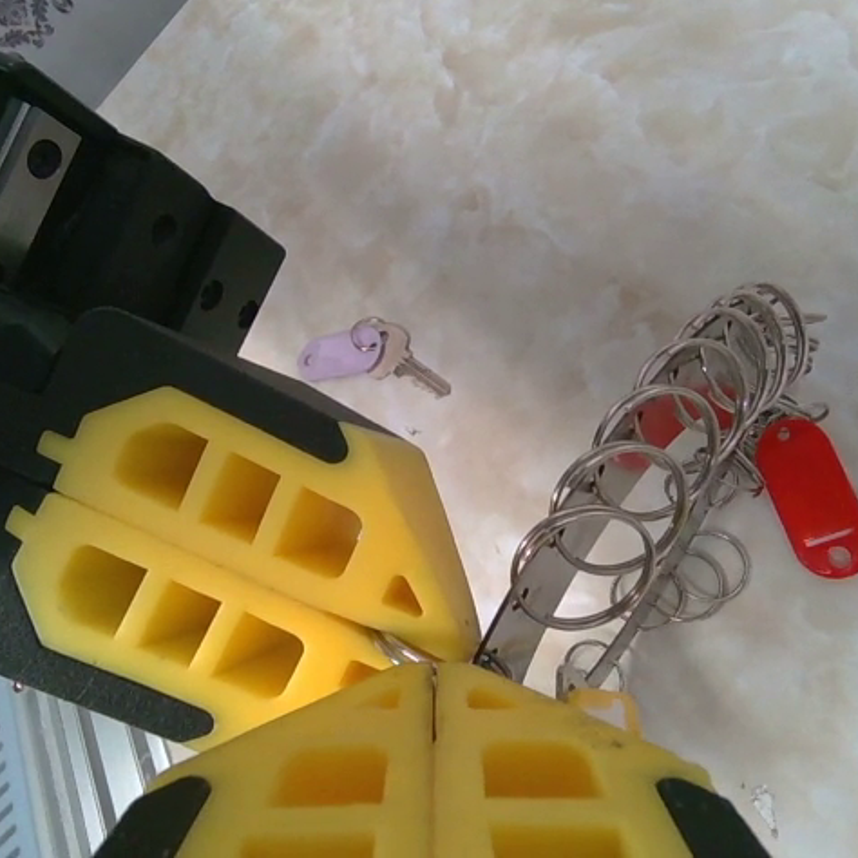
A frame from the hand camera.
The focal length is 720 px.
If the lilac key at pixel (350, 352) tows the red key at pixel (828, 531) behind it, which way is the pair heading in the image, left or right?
left

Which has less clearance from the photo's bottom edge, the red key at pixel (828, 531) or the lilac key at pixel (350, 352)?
the red key

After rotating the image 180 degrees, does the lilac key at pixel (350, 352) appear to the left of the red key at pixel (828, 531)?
no

